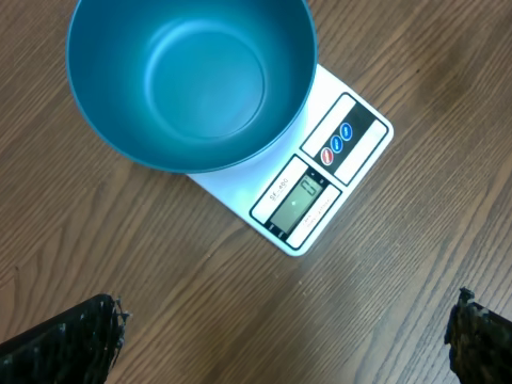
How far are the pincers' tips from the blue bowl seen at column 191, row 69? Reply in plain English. The blue bowl is located 0.255 m from the end effector's fingertips.
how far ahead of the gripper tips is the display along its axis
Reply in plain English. For the fingertips to be even with the display, the arm must advance 0.201 m.
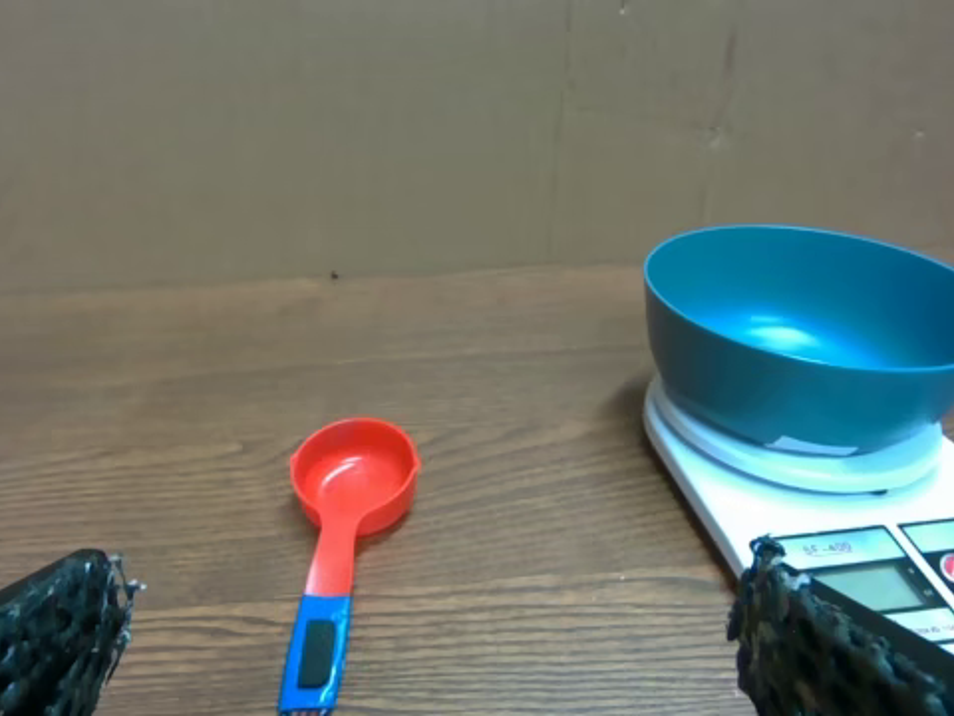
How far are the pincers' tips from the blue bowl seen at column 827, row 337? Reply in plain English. The blue bowl is located 0.386 m from the end effector's fingertips.
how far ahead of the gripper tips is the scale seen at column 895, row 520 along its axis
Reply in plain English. For the fingertips to be even with the scale, the arm must advance 0.164 m.
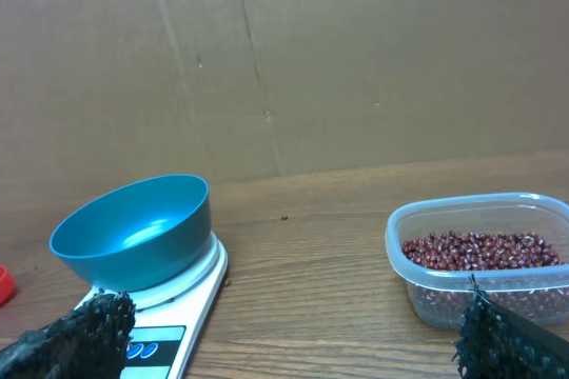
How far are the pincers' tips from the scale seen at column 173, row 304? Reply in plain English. The scale is located 0.291 m from the end effector's fingertips.
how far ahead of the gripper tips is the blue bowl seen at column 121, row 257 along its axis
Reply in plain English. For the fingertips to be even with the blue bowl, the arm must advance 0.179 m.
